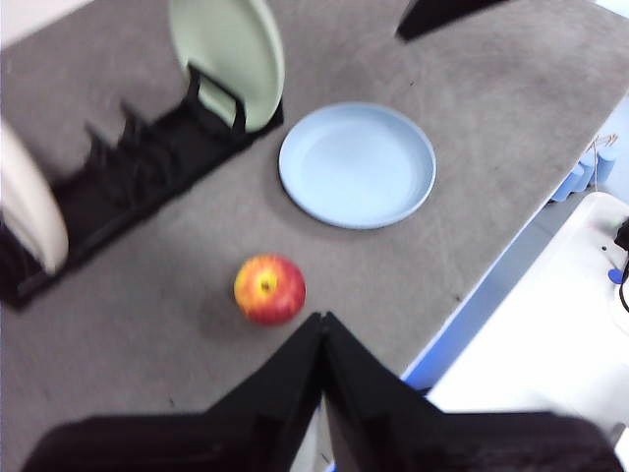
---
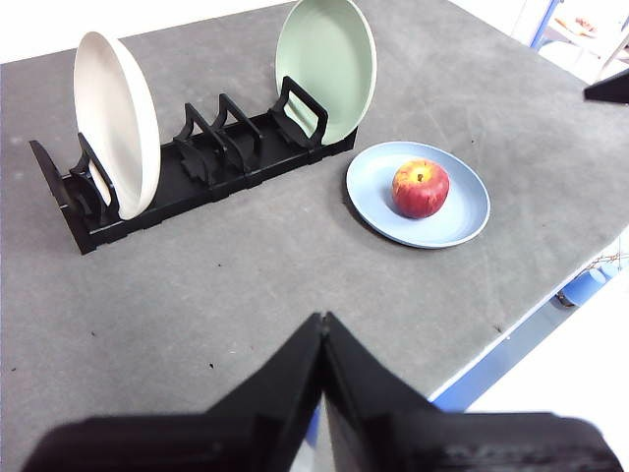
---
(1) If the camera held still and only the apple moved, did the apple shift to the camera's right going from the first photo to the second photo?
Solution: yes
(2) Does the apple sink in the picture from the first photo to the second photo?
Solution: no
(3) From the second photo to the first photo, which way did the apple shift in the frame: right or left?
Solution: left
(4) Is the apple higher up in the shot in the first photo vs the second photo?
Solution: no
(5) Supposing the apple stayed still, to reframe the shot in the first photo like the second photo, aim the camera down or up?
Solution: down
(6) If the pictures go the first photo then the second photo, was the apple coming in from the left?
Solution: yes
